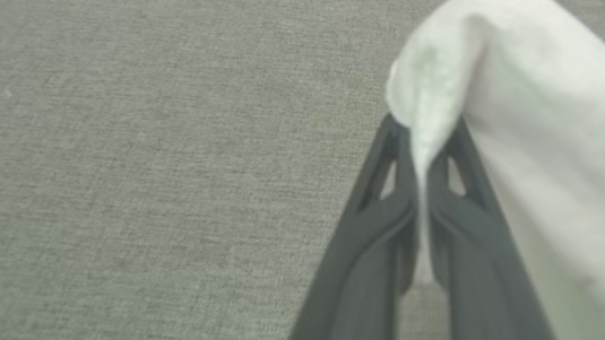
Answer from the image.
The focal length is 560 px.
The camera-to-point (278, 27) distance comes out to 29.0 centimeters.
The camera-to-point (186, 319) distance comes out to 20.2 centimeters.
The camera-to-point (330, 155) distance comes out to 23.5 centimeters.
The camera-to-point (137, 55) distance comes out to 28.5 centimeters.
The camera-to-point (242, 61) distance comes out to 27.4 centimeters.
